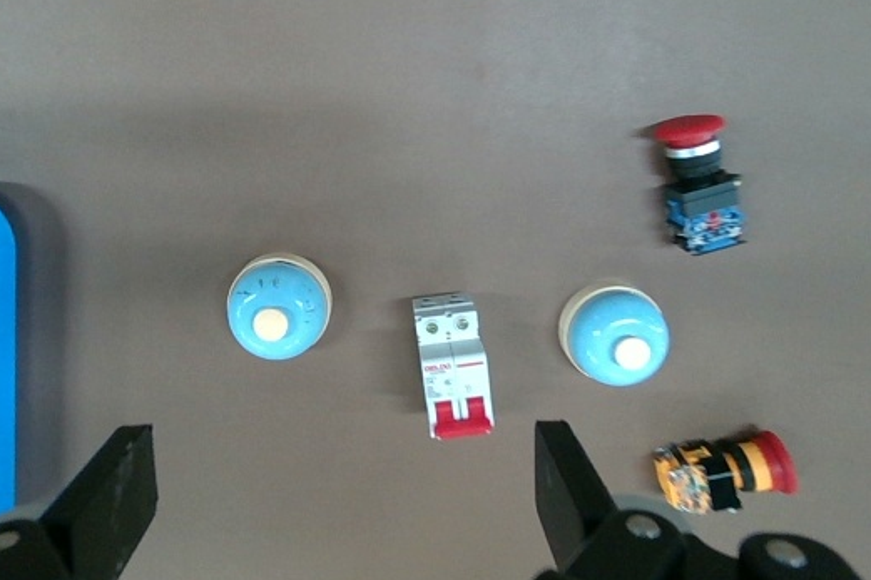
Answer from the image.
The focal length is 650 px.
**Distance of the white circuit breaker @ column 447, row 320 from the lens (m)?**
About 0.37 metres.

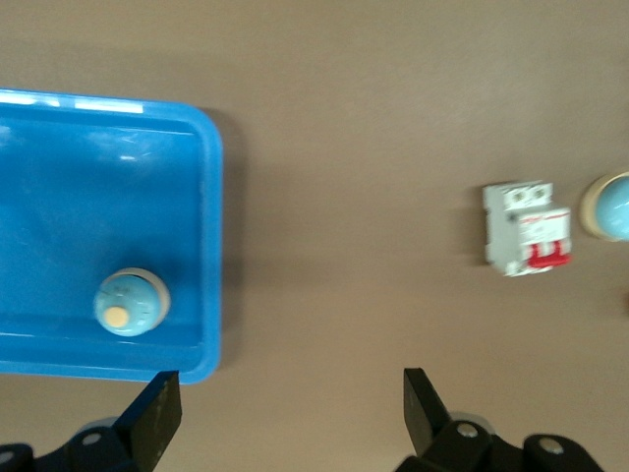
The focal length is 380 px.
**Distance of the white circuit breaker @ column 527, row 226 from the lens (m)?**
About 0.30 metres.

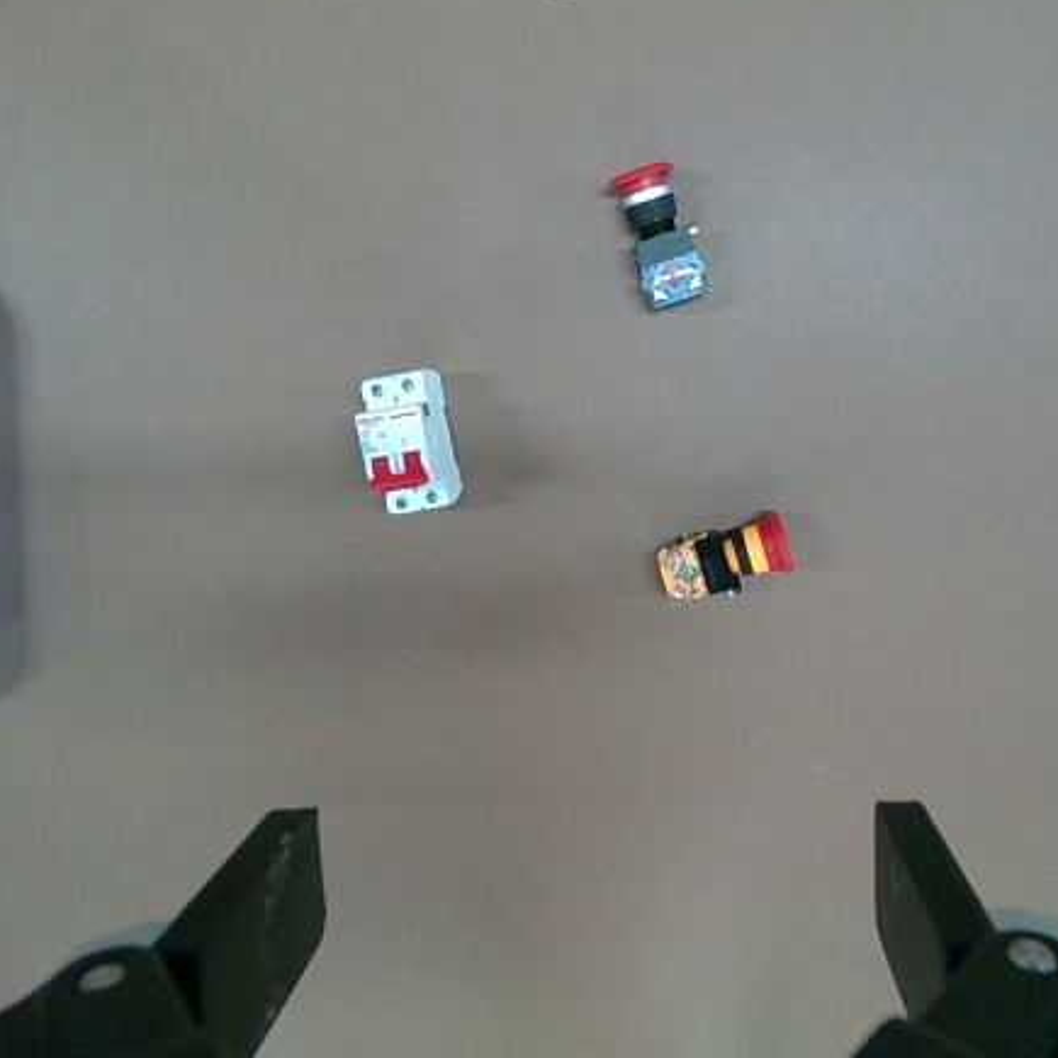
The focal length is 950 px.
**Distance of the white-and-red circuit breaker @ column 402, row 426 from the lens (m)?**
About 0.50 metres.

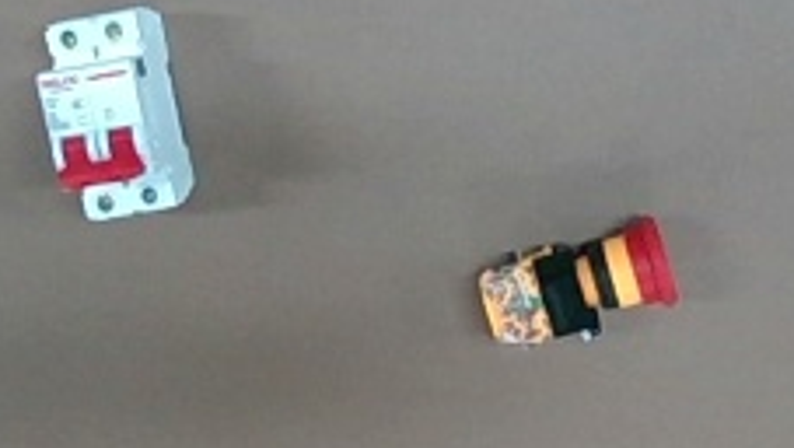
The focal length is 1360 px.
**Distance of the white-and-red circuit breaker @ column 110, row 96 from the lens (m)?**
About 0.49 metres.

